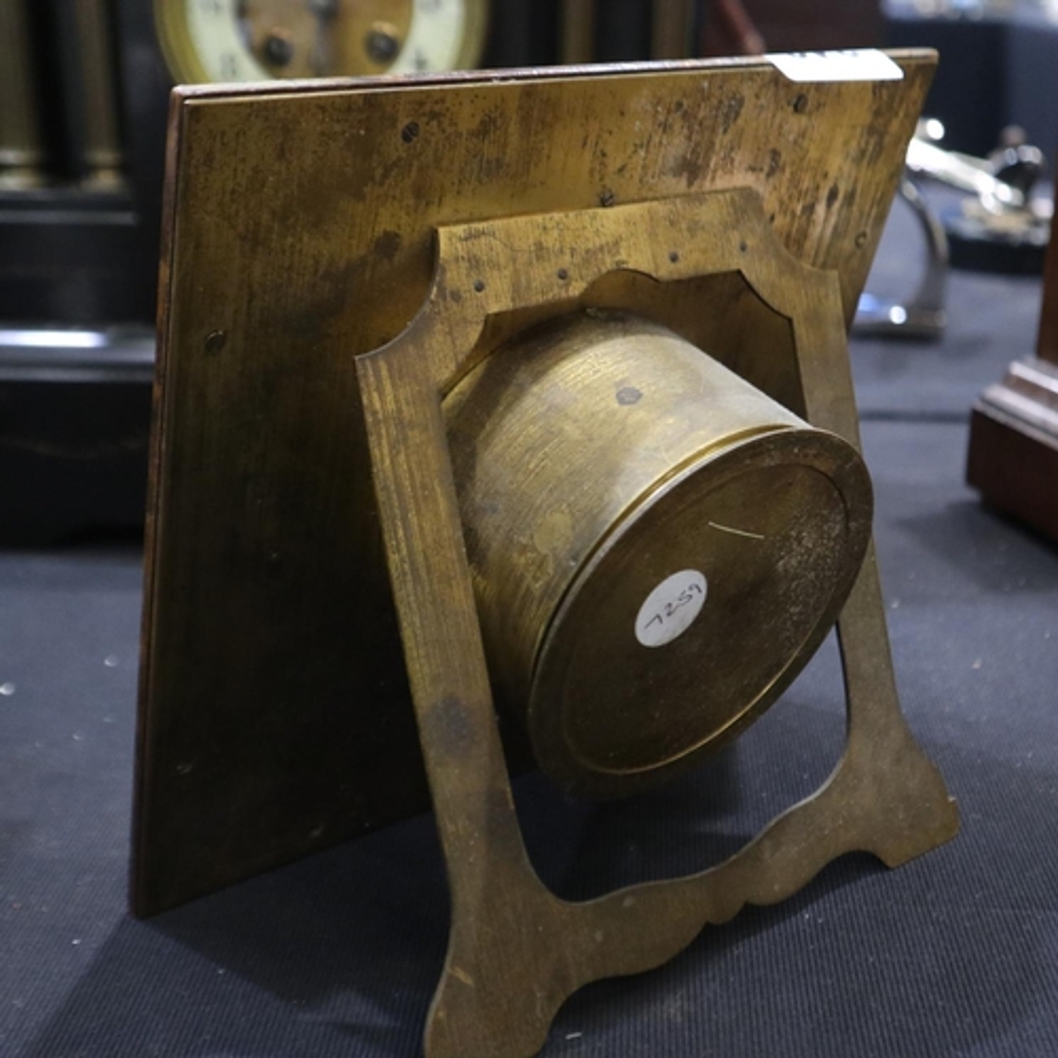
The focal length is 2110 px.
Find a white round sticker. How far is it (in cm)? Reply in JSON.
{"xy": [671, 608], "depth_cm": 35.0}
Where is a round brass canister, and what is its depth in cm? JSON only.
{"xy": [644, 544], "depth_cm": 33.6}
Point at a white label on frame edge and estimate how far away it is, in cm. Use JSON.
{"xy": [836, 66], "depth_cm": 37.6}
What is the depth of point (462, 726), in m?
0.346
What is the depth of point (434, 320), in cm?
34.2
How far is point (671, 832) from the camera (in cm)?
40.9
